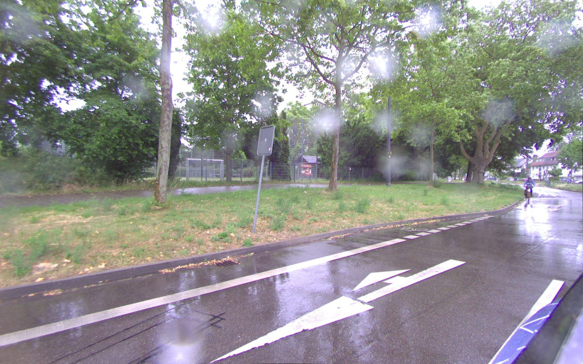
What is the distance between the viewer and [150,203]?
25.9 feet

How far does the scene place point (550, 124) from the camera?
97.9ft

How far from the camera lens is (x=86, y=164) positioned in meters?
13.5

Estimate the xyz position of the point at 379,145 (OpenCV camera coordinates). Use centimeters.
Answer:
(1067, -366, 3495)

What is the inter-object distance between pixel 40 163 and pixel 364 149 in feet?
82.1

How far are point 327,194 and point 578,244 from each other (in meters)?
8.52

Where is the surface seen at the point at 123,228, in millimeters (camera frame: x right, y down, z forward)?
(-3416, 998, 6269)

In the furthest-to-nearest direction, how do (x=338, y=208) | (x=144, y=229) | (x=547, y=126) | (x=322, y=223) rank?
(x=547, y=126)
(x=338, y=208)
(x=322, y=223)
(x=144, y=229)

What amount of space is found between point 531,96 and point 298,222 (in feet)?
91.3

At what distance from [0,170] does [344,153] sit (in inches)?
926

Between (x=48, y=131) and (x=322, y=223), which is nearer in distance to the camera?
(x=322, y=223)

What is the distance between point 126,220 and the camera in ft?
22.5

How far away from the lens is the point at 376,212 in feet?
34.9

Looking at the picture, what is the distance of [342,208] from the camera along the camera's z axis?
10254mm

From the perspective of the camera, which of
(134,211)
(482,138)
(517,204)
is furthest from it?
(482,138)

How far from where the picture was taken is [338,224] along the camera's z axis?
8735 millimetres

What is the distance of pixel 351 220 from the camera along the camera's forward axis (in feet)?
30.6

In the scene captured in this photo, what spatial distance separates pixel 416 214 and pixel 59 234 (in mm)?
10707

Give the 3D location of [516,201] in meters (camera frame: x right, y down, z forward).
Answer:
(13.65, 1.31, 17.95)

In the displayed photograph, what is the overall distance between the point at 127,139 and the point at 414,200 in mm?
13685

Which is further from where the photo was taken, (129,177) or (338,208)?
(129,177)

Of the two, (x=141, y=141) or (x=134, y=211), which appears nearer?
(x=134, y=211)

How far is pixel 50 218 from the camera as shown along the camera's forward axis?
6583mm
